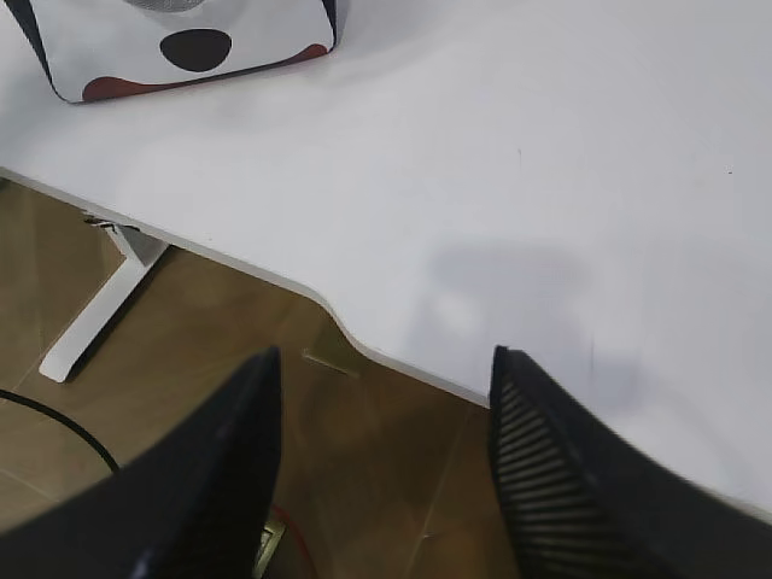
How close are the fingertips to the bag seen at (103, 48), distance-wise?
0.448 meters from the fingertips.
